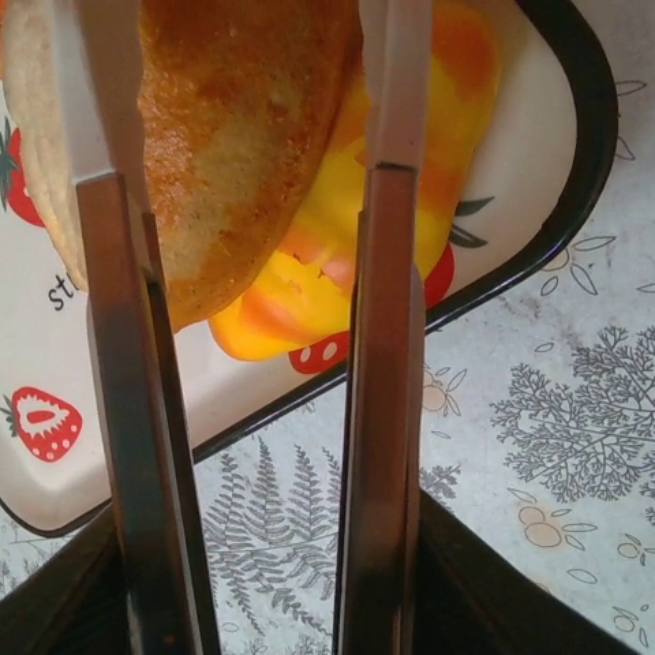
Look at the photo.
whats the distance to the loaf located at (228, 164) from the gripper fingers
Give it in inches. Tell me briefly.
The loaf located at (228, 164) is 3.2 inches away.
